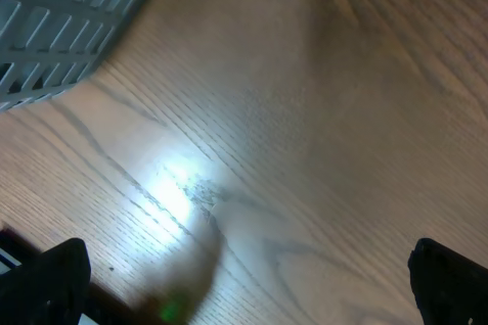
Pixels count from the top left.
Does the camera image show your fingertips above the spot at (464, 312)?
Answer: yes
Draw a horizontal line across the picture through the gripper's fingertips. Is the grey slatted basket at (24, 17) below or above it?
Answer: above
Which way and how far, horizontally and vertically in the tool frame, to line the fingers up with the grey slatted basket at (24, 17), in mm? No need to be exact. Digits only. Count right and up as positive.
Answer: -112, 55
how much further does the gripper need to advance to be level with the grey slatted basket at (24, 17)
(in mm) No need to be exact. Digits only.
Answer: 106
